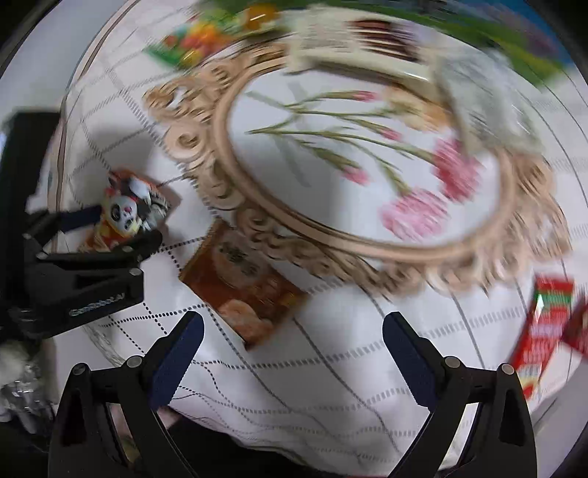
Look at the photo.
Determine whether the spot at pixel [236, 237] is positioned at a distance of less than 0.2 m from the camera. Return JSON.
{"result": true}

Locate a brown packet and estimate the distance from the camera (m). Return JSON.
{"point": [246, 287], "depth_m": 0.142}

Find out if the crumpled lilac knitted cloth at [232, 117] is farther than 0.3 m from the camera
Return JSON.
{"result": null}

